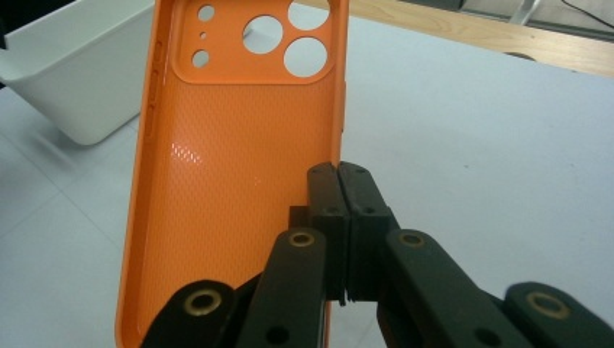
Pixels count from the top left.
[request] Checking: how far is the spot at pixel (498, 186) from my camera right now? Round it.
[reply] 25 centimeters
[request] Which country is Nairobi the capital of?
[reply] Nairobi is the capital of Kenya.
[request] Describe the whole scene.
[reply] A black gripper with closed jaws is in front of an orange phone case with several round camera cutouts. Behind them is a pale, whitish surface with a wood-toned strip along the far edge. A white bin is at the upper left.
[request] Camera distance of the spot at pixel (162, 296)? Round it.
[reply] 14 centimeters
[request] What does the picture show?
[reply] A black gripper is at the edge of an orange phone case, with a white bin nearby.
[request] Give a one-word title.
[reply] Gripper
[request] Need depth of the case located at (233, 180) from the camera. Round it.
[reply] 15 centimeters
